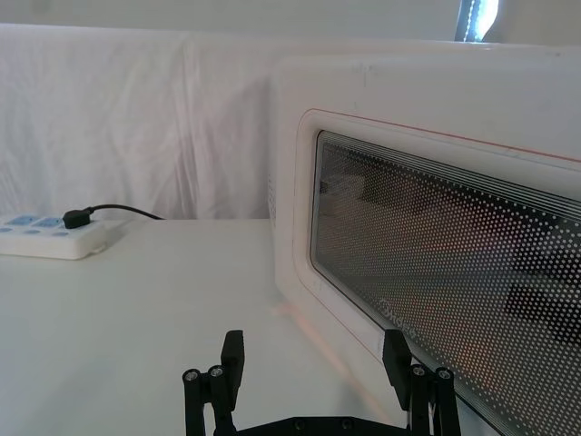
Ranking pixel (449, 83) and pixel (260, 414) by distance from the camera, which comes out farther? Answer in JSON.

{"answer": "pixel (260, 414)"}

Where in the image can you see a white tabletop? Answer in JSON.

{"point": [128, 310]}

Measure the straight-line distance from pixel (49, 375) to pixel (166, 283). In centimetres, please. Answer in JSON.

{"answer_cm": 15.2}

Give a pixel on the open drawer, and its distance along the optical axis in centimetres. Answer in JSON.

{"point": null, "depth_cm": null}

